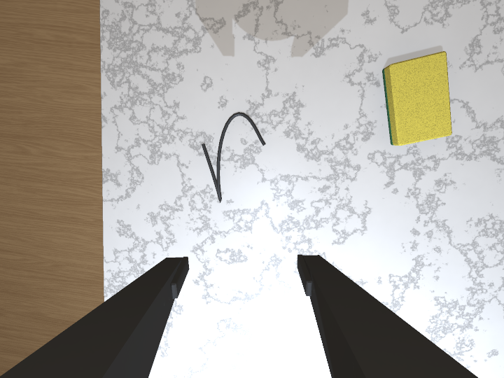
Compared with the fingertips, the sponge sits off to the side by 23.3 cm to the right.
The spot at pixel [194, 57] sits 36.0 cm from the gripper's fingertips.
The fingertips would draw even with the sponge after a forward move of 26.1 cm.
Projected onto the approach axis, the distance from the fingertips to the spot at pixel [397, 73] comes to 26.6 cm.
Seen from the wrist camera, the sponge sits off the gripper axis vertically, at 8.6 cm up.
The off-center distance of the spot at pixel [397, 73] from the gripper centerline is 20.3 cm to the right.
